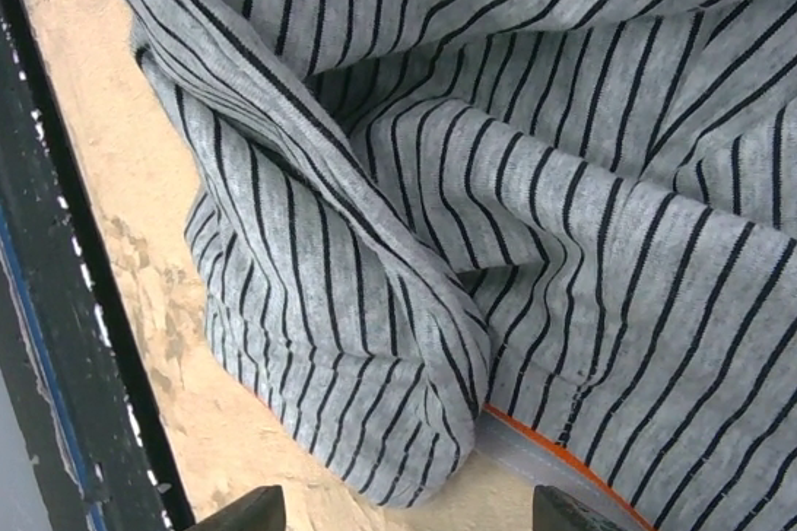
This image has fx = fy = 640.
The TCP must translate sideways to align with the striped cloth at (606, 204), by 3.7 cm to the right.
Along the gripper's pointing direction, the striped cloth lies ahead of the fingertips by 1.4 cm.
